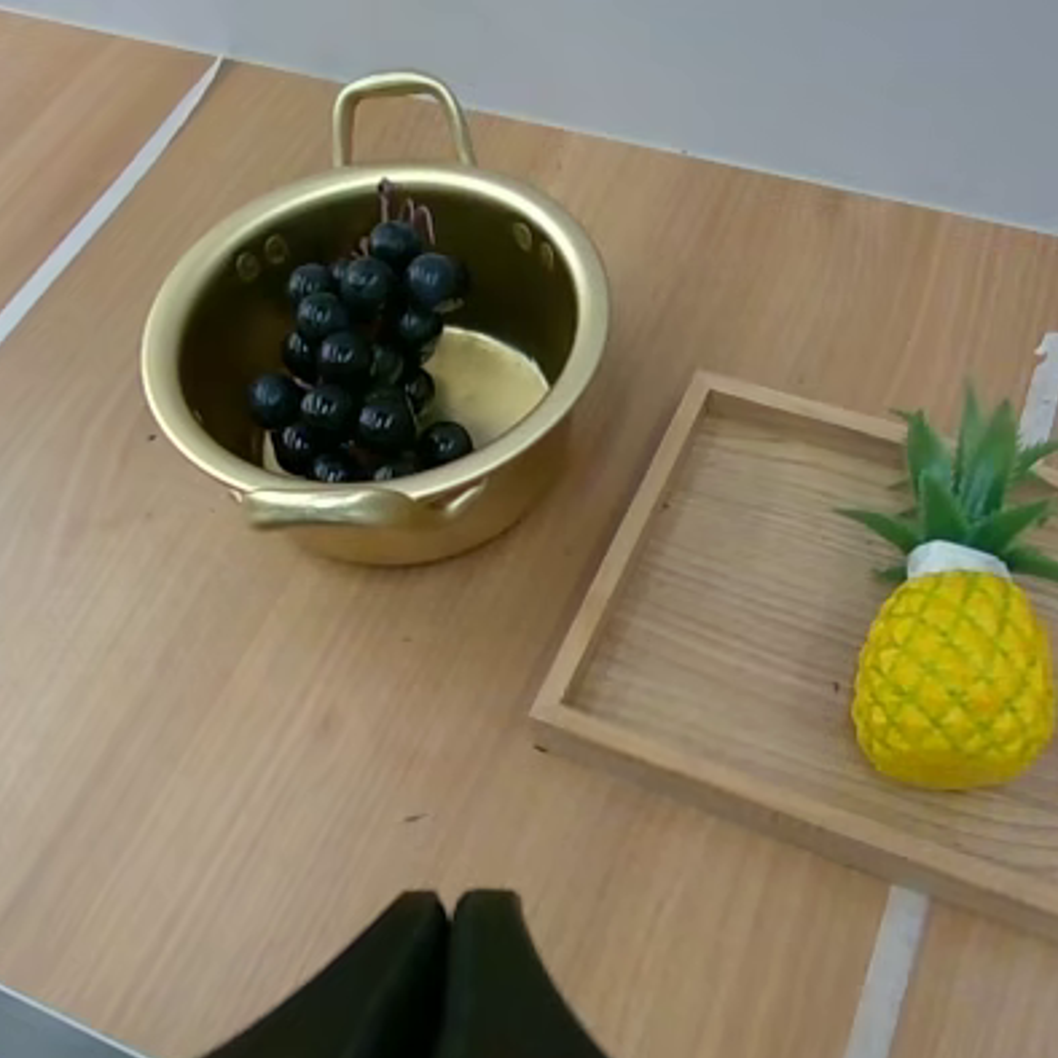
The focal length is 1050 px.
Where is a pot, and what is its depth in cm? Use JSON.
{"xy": [514, 366], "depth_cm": 42.6}
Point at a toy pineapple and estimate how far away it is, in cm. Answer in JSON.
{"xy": [954, 669], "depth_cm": 29.1}
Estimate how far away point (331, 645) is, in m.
0.384
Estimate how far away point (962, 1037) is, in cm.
30.7
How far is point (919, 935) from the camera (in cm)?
32.1
